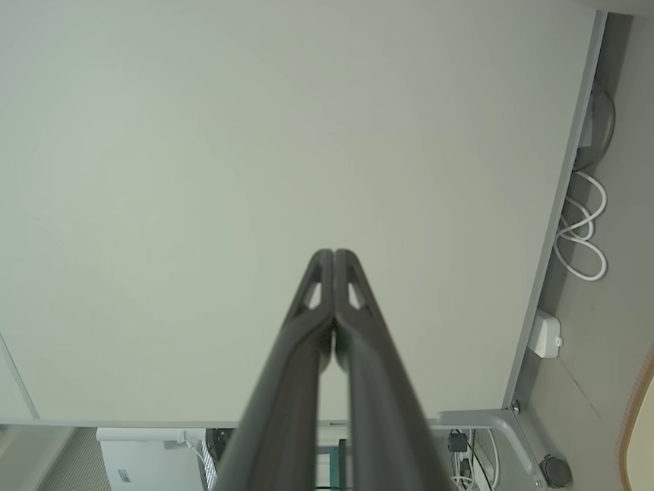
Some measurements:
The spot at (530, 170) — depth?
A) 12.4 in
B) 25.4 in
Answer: B
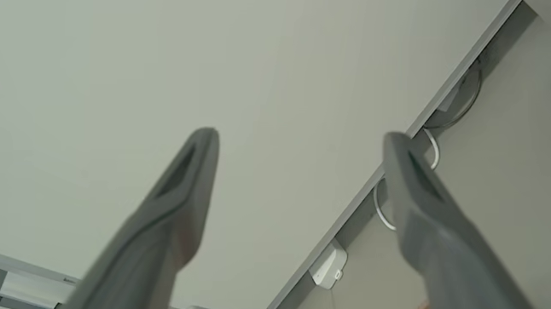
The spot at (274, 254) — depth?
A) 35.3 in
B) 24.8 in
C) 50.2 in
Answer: A
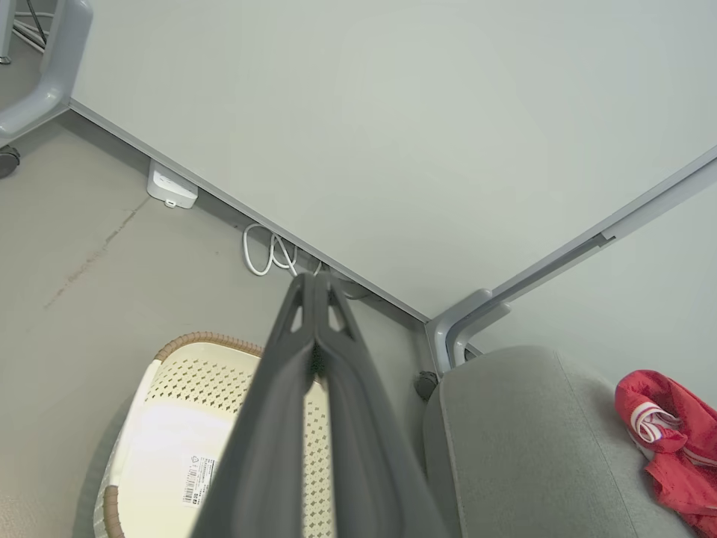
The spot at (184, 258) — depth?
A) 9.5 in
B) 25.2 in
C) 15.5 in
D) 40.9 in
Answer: B
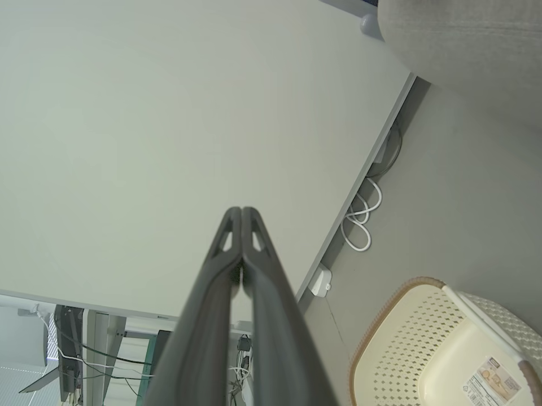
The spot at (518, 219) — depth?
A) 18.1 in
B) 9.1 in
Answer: A
